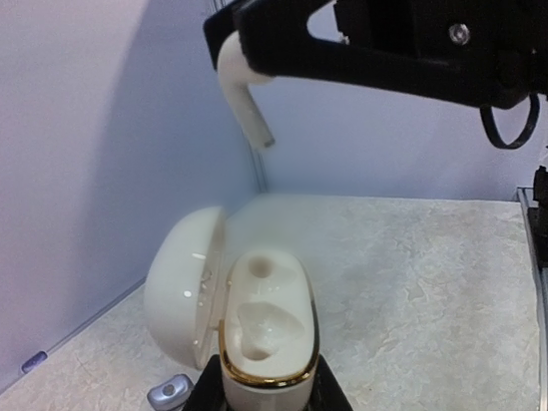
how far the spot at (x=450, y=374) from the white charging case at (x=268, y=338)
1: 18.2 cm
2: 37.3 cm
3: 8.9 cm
2
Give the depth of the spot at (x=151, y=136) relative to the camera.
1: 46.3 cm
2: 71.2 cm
2
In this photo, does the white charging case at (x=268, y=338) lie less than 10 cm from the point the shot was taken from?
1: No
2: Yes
2
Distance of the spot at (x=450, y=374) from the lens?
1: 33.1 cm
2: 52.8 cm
1
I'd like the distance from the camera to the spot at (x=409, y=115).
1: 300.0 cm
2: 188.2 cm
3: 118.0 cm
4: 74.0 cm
4
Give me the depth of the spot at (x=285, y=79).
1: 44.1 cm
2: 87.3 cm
2
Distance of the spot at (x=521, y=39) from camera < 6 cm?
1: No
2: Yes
1
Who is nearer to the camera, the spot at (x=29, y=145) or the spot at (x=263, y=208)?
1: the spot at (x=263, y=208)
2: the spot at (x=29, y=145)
2
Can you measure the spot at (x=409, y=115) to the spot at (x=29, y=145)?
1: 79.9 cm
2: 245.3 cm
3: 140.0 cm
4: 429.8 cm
1
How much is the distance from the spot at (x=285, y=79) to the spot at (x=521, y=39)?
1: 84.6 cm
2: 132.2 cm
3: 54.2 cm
1
